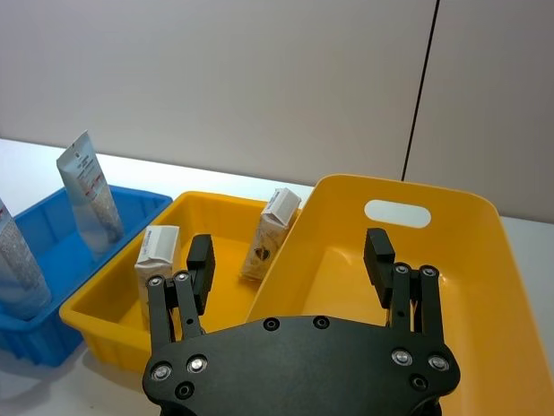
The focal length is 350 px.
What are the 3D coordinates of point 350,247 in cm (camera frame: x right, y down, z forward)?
(10.1, 5.3, 48.1)

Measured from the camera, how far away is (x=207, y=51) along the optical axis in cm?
56.5

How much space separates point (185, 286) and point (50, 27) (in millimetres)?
678

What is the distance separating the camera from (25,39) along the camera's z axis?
0.635 meters

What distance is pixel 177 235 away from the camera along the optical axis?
13.84 inches

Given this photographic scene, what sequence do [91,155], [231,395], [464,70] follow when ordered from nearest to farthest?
[231,395] → [91,155] → [464,70]

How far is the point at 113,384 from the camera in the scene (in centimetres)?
34.1

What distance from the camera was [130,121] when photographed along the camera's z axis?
2.239 ft

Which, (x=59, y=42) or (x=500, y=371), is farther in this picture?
(x=59, y=42)

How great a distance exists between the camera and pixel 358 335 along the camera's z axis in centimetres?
11.6

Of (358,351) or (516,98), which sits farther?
(516,98)

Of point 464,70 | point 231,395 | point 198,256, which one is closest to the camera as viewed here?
point 231,395

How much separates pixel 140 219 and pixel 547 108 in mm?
588

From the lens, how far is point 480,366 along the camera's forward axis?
321 mm

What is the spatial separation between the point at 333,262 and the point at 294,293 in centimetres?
10.4

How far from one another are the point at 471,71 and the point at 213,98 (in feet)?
1.296

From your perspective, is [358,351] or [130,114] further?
[130,114]

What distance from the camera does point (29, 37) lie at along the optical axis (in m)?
0.631

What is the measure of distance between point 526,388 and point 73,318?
0.365 meters

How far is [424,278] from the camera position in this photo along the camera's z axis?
0.496 ft

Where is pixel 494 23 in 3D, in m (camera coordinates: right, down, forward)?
(0.269, -0.228, 0.432)

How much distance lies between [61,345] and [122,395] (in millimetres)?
79

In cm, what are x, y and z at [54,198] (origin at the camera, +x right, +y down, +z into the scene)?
(-30.6, -1.3, 47.9)
